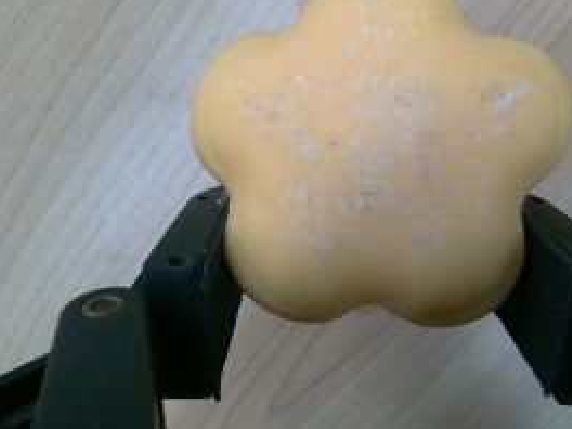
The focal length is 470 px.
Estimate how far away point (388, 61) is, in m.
0.070
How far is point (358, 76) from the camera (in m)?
0.071
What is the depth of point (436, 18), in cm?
7.0
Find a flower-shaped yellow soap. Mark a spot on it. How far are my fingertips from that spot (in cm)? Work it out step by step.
Where the fingertips would meet: pixel (359, 241), depth ≈ 11.2 cm
Flower-shaped yellow soap: pixel (384, 120), depth ≈ 7.1 cm
Ahead = object depth − fingertip depth = 7.1 − 11.2 = -4.1 cm
Right of the fingertips ≈ 0.0 cm
Down from the fingertips ≈ -2.1 cm
Total distance = √(ahead² + right² + down²) = √((-4.1)² + 0.0² + (-2.1)²) = 4.6 cm
